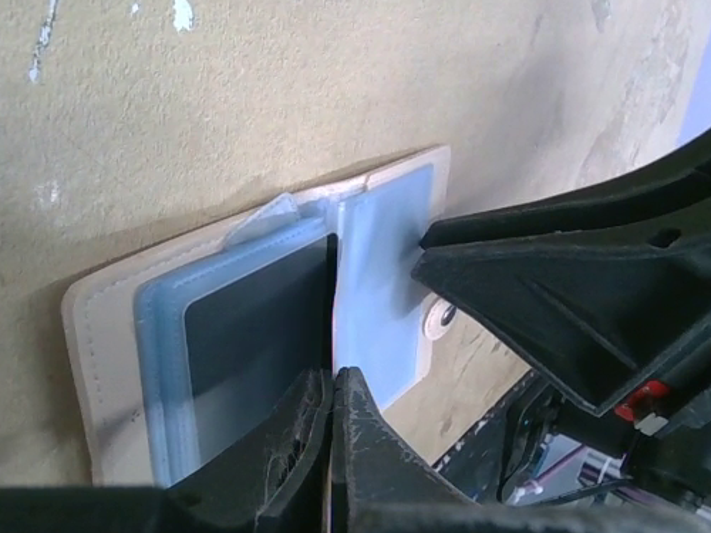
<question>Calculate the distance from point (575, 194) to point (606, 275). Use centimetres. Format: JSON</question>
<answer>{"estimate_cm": 3.7}</answer>
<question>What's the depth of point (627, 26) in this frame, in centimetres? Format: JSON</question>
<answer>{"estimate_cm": 36.8}</answer>
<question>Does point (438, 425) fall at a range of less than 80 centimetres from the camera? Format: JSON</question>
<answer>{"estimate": true}</answer>
